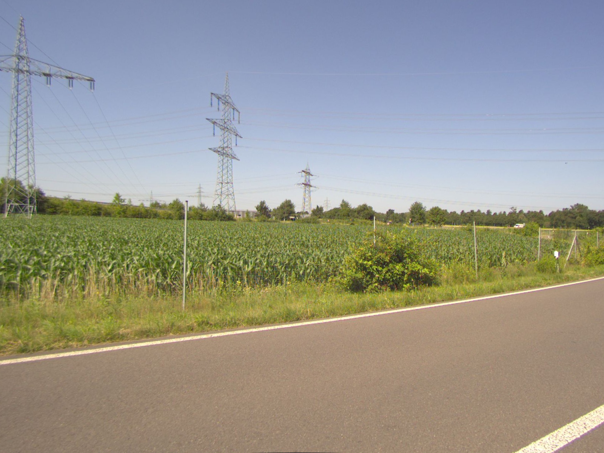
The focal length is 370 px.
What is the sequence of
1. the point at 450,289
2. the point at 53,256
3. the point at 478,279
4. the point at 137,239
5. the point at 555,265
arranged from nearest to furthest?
the point at 450,289 → the point at 53,256 → the point at 478,279 → the point at 555,265 → the point at 137,239

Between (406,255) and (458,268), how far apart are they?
8.07 ft

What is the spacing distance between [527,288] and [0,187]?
315 feet

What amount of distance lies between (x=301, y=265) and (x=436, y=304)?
513 centimetres

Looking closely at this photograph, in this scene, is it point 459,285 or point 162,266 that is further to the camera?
point 162,266

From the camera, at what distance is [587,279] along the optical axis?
1276cm

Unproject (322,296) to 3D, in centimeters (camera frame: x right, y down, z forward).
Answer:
(45, 145, 800)

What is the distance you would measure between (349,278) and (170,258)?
18.4 feet

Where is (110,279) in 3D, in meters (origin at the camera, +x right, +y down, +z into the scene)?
(-4.64, 1.25, 8.98)

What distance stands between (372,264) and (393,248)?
859mm

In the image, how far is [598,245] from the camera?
901 inches

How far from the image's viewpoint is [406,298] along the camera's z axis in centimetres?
806

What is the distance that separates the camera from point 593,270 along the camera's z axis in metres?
15.7

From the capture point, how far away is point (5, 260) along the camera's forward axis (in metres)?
9.08

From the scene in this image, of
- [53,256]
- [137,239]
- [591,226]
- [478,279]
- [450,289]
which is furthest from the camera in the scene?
[591,226]

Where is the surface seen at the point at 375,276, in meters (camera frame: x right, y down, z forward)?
(1.86, 1.22, 9.48)

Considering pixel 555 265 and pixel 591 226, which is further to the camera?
pixel 591 226

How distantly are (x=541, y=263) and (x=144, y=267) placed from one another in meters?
15.1

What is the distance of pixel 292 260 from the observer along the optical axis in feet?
41.3

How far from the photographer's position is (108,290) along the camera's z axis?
8.36m

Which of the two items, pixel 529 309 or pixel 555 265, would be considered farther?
pixel 555 265

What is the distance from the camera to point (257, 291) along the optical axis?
9733 mm

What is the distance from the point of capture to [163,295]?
9116 mm
